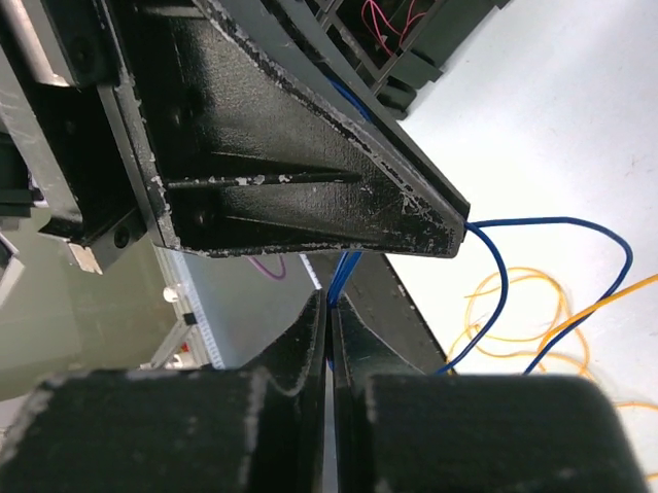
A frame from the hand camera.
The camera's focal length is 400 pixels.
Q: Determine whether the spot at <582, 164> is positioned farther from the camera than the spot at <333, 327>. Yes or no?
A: yes
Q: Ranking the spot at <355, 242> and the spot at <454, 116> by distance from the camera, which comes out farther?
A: the spot at <454, 116>
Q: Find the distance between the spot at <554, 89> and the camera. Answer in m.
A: 0.364 metres
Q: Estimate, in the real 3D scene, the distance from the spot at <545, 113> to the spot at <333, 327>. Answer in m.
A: 0.363 metres
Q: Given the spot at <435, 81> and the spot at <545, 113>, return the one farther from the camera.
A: the spot at <435, 81>
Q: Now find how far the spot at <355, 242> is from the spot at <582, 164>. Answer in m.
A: 0.326 metres
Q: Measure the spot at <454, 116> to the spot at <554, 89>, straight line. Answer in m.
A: 0.100 metres
